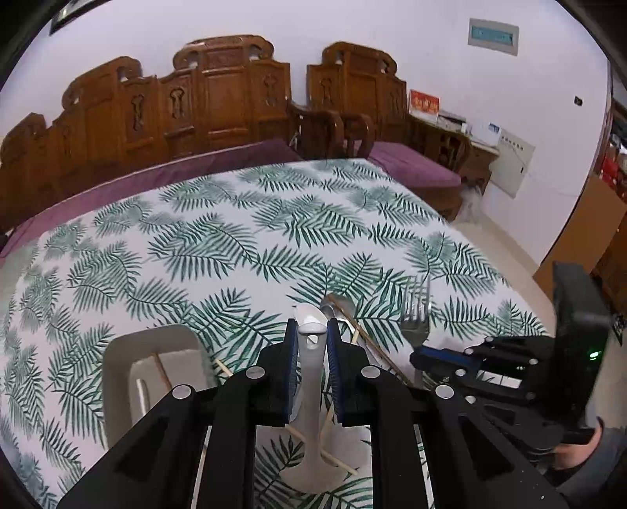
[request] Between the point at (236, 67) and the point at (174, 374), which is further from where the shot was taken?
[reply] point at (236, 67)
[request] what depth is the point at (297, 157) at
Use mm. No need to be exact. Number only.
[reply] 990
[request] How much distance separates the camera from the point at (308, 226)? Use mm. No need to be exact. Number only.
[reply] 438
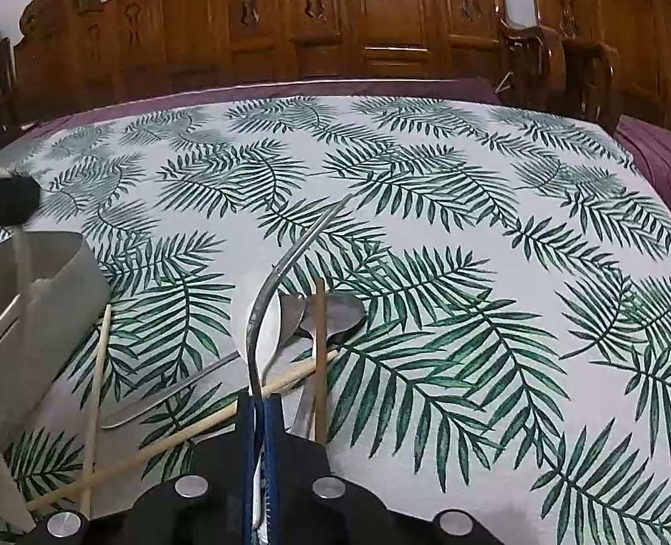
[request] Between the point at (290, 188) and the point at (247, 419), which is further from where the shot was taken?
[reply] point at (290, 188)
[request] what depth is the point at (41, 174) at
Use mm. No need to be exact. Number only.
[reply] 543
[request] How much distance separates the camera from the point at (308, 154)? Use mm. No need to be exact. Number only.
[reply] 456
